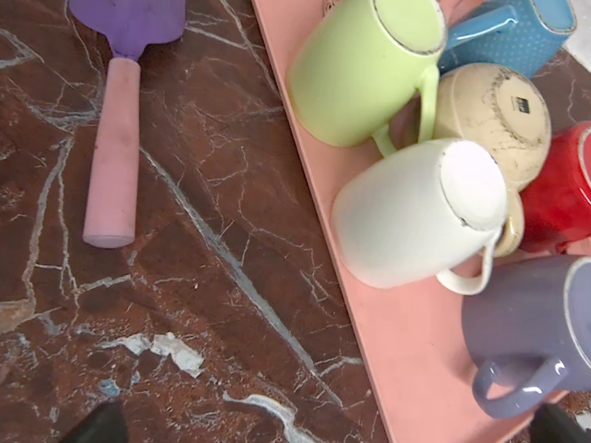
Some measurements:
Prompt: From the camera's viewpoint, would 'go left of the green mug at (372, 51)' be a good hint for finding the blue mug at (516, 28)?
Response: No

Prompt: Does nudging the blue mug at (516, 28) toward the right edge of the picture mean closing in on the white mug at (420, 212) sideways?
Response: No

Prompt: Suppose you stand behind the camera facing the same way. Which shoulder, left or right, is the white mug at (420, 212) closer to?
Response: Right

Prompt: Working up from the photo's lower edge, would the green mug at (372, 51) be met sooner than the white mug at (420, 212)?
Response: No

